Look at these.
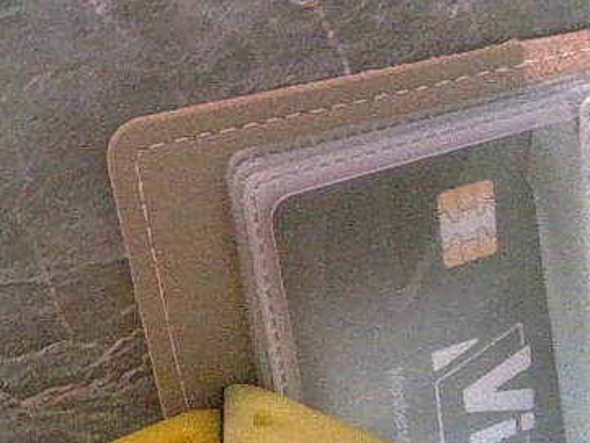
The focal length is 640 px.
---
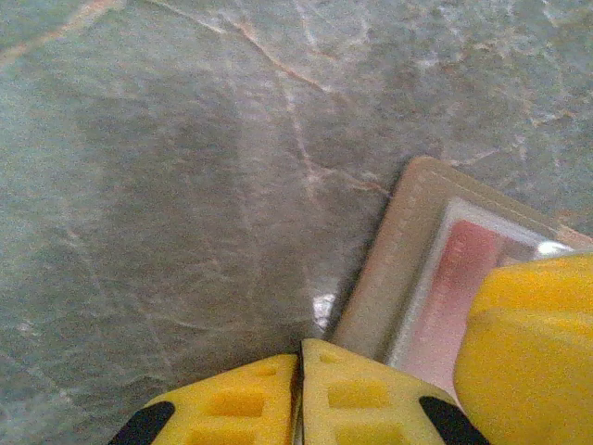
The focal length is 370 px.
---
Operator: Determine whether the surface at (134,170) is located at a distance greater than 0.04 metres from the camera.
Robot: Yes
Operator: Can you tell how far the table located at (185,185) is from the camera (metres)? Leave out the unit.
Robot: 0.076
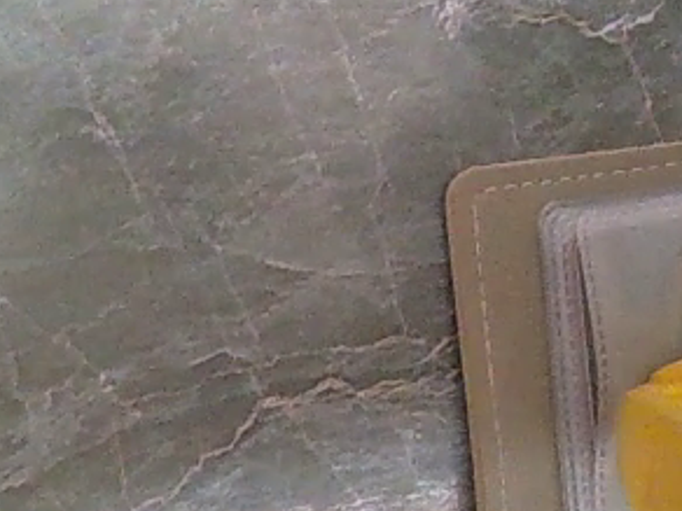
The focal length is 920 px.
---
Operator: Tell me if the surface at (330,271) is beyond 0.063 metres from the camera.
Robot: Yes
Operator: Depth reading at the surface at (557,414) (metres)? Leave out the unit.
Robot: 0.144
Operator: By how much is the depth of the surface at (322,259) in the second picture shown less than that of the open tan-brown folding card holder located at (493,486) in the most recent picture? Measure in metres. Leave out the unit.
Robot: 0.054
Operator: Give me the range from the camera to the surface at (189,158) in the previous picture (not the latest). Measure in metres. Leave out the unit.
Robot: 0.075
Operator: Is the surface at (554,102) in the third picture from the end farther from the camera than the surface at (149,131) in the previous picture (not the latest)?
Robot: Yes
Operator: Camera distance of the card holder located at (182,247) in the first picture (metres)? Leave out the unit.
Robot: 0.087
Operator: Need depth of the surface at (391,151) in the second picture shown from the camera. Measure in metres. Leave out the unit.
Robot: 0.089
